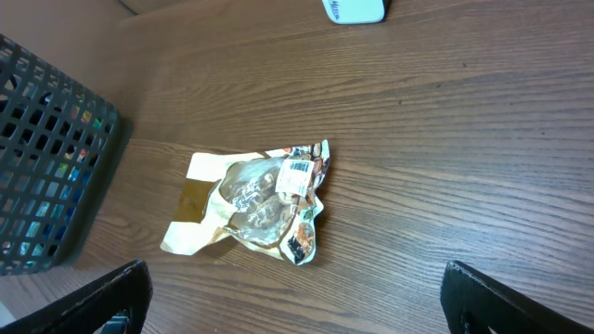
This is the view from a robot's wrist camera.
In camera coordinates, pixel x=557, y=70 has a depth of 29.3 centimetres.
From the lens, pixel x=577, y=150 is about 26.4 centimetres away.
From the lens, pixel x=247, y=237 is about 37.2 centimetres away.
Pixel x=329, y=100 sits 41.8 centimetres from the camera.
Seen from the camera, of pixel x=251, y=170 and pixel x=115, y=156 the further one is pixel x=115, y=156.
